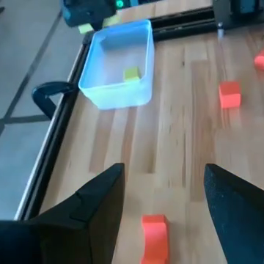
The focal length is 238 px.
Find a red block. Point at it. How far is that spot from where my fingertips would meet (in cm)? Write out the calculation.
Where the fingertips would meet: at (168, 175), depth ~ 11.0 cm
Red block: at (154, 236), depth ~ 29.2 cm
Ahead = object depth - fingertip depth = 29.2 - 11.0 = 18.2 cm
Right of the fingertips ~ -0.1 cm
Down from the fingertips ~ 10.7 cm
Straight-line distance = sqrt(ahead**2 + right**2 + down**2) = sqrt(18.2**2 + (-0.1)**2 + 10.7**2) = 21.1 cm
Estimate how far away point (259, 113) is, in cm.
37.1
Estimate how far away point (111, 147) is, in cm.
41.2
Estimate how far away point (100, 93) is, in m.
0.426
